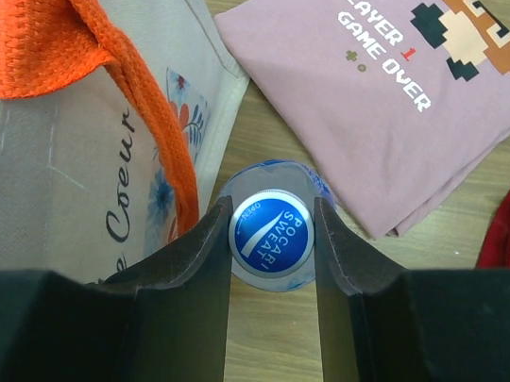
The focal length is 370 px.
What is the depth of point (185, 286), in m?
0.073
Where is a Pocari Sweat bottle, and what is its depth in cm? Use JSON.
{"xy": [273, 192], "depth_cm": 12.8}
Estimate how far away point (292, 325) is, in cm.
31.7
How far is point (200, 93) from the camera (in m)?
0.240
